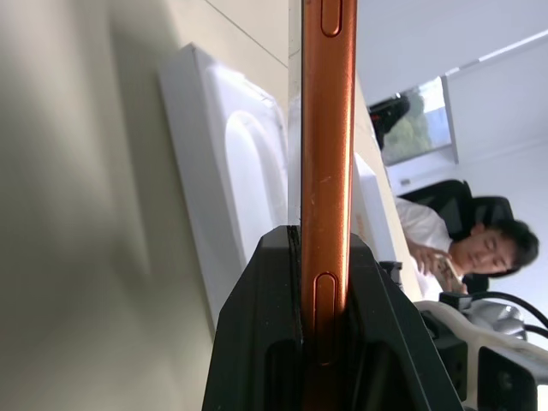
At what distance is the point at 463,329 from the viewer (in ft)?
0.672

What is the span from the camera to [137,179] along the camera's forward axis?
138 mm

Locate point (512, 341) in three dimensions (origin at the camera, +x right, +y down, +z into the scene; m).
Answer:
(0.135, 0.076, 0.190)

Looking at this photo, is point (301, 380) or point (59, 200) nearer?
point (301, 380)

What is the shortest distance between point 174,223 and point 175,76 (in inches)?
2.87

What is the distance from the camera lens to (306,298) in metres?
0.064

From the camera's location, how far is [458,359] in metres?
0.193

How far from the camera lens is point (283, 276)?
70 mm

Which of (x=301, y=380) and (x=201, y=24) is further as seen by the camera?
(x=201, y=24)

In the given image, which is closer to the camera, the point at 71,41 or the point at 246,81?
the point at 71,41

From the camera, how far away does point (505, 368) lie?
17.4 cm

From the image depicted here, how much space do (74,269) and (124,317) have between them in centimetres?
2.3

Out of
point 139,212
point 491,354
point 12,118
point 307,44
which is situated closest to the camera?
point 307,44

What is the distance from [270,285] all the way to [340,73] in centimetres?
4.3

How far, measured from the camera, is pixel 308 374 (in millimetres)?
65

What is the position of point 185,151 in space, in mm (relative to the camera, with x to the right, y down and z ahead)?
(-43, -27, 162)

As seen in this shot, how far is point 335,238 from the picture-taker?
6.3 centimetres

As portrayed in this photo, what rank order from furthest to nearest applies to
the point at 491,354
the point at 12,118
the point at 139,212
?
the point at 491,354 → the point at 139,212 → the point at 12,118

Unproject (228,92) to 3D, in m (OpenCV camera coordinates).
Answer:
(-0.026, -0.065, 0.189)

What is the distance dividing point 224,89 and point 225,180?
59 millimetres

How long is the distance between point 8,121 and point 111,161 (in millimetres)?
35

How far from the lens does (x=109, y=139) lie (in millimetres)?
132
